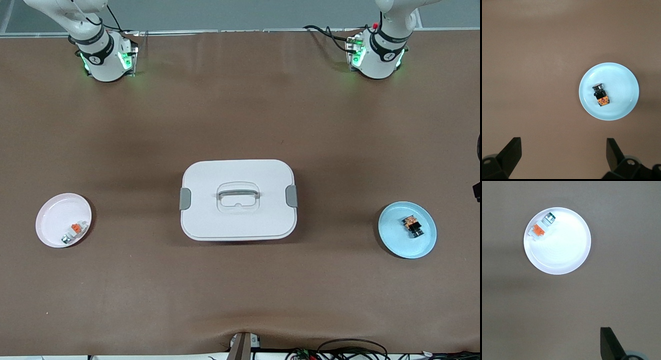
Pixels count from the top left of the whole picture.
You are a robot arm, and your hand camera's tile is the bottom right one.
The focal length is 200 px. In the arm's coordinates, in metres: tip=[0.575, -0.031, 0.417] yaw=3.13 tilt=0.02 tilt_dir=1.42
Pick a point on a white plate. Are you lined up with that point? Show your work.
White plate: at (565, 254)
Spot straight below the gripper: (549, 258)
Error right in the image ~ 0.048 m
Error up in the image ~ 0.010 m
Image right, in the arm's axes = (cos(yaw), sin(yaw)) = (cos(3.13), sin(3.13)) = (-1.000, 0.012)
Image up, in the arm's axes = (-sin(yaw), cos(yaw)) = (-0.012, -1.000)
Move = error right * image right + error up * image up = 0.048 * (-1.000, 0.012) + 0.010 * (-0.012, -1.000) = (-0.048, -0.009) m
Target = tip + move = (0.575, -0.031) + (-0.048, -0.009) = (0.527, -0.040) m
Length of the move = sqrt((-0.048)**2 + (-0.009)**2) = 0.049 m
Lined up (within 0.02 m)? 0.049 >= 0.02, so no
